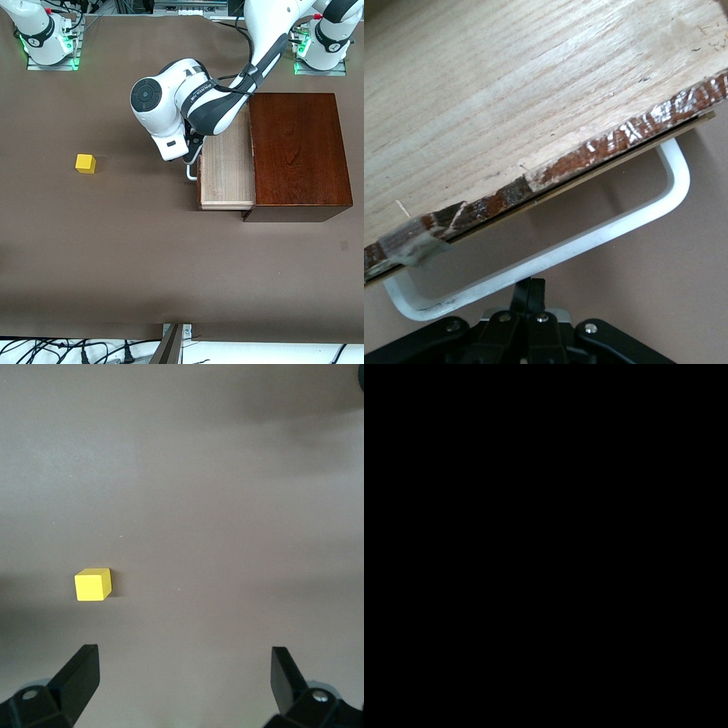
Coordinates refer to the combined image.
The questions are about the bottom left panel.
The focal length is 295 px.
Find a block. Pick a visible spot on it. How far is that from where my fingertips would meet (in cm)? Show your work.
Where the fingertips would meet: at (188, 654), depth ≈ 16.4 cm
Block: at (92, 585), depth ≈ 52.9 cm
Forward = object depth - fingertip depth = 52.9 - 16.4 = 36.5 cm
Right of the fingertips ≈ -19.6 cm
Down from the fingertips ≈ 0.9 cm
Straight-line distance = sqrt(forward^2 + right^2 + down^2) = sqrt(36.5^2 + (-19.6)^2 + 0.9^2) = 41.4 cm
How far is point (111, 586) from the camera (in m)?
0.582
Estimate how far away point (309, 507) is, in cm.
54.8
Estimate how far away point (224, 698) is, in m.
0.630
